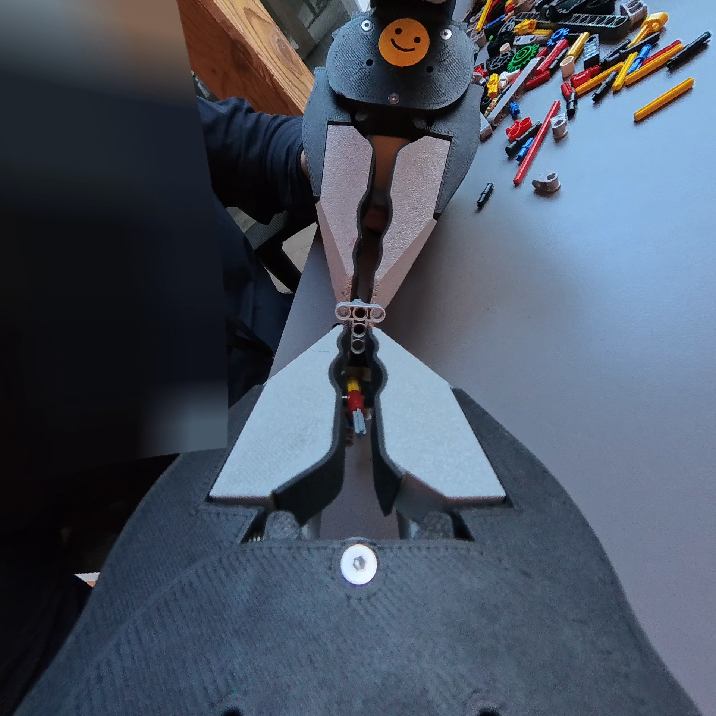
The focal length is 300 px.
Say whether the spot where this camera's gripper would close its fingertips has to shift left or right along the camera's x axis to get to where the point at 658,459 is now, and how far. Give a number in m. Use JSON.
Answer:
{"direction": "right", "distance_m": 0.110}

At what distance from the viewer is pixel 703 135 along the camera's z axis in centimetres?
14.1

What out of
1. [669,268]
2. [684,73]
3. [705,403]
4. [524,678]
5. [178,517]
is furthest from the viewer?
[684,73]

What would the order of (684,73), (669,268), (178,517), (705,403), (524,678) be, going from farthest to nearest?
(684,73) → (669,268) → (705,403) → (178,517) → (524,678)

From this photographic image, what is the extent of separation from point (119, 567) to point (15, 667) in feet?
0.975

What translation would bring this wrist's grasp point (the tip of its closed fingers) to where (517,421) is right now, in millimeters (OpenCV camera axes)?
(76, 45, -9)

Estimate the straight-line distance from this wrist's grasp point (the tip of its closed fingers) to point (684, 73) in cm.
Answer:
21.9

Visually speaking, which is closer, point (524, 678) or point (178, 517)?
point (524, 678)

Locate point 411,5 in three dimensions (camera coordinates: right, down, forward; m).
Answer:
(0.027, -0.177, 0.151)

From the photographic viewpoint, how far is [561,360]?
0.465 feet

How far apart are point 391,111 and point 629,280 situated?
0.464 ft

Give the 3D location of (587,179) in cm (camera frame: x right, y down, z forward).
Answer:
(13.0, -10.1, 16.9)

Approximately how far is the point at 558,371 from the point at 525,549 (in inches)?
4.33

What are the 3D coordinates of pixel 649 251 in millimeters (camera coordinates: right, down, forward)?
(133, -48, 137)

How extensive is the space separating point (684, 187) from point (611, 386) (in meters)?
0.101

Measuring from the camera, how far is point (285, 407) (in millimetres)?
87

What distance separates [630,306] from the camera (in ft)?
0.437

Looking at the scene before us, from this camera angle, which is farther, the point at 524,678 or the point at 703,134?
the point at 703,134

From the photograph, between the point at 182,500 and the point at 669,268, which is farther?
the point at 669,268

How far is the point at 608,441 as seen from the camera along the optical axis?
0.120 meters

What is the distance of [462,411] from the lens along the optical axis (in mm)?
87

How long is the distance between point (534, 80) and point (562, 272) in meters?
0.172

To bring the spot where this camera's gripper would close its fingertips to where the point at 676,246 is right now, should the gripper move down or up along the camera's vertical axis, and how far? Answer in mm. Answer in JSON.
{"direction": "up", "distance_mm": 35}

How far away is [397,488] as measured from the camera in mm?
70

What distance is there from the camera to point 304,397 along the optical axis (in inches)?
3.57

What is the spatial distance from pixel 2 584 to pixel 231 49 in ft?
3.427

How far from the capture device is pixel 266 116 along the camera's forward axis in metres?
0.363
